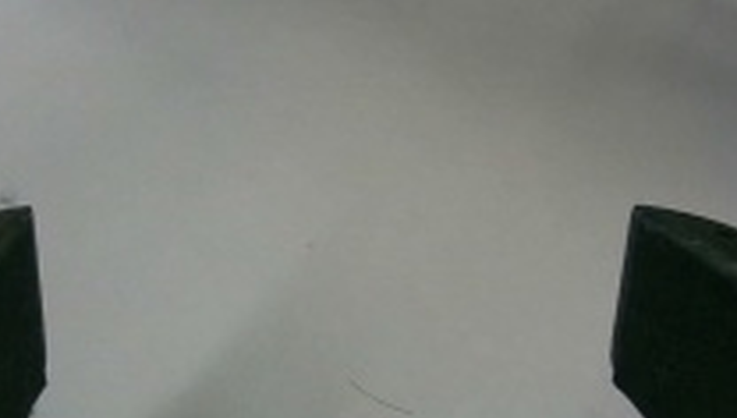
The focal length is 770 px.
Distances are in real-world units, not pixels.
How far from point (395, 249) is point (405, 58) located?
0.073 metres

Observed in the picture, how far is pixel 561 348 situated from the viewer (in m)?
0.185

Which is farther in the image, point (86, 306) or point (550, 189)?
point (550, 189)

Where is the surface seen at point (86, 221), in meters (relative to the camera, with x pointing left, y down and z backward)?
(0.062, 0.003, -0.163)

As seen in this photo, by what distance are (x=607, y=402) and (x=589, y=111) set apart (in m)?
0.101

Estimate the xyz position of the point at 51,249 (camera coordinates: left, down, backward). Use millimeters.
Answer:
(67, 9, -156)

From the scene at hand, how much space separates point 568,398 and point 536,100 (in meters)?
0.100

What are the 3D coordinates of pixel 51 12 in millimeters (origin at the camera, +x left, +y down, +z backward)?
(87, -54, -200)

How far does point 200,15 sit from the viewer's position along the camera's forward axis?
0.218m

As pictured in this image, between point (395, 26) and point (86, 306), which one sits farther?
point (395, 26)

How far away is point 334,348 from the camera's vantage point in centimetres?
16.5

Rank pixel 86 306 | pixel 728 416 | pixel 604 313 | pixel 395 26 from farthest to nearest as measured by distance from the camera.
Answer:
pixel 395 26
pixel 604 313
pixel 86 306
pixel 728 416

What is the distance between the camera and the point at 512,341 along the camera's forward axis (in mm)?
181

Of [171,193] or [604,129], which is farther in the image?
[604,129]

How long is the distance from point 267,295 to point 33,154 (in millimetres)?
63

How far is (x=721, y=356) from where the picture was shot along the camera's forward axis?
0.293 ft

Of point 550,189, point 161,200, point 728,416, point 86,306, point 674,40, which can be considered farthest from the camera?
point 674,40

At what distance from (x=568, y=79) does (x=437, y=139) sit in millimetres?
63

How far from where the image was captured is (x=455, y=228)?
198 mm

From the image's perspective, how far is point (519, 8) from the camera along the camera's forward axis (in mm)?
272

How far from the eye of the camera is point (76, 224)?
0.531ft

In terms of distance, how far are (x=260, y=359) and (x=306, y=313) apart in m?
0.016

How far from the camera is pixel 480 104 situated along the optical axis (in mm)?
232
